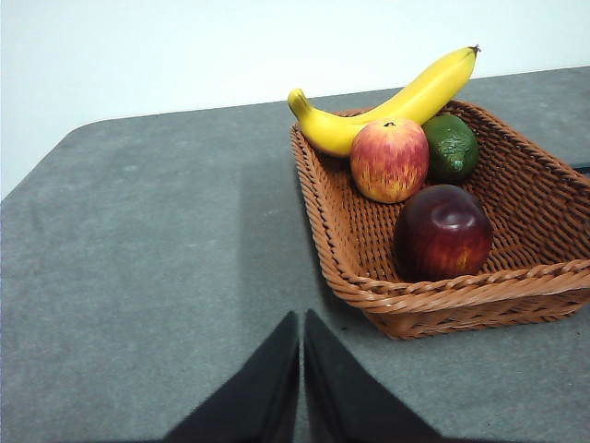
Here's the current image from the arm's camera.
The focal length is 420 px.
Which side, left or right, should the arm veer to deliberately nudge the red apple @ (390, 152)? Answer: right
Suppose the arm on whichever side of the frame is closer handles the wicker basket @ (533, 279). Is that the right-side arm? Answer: yes
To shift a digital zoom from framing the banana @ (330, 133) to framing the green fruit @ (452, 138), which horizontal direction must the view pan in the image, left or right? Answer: right
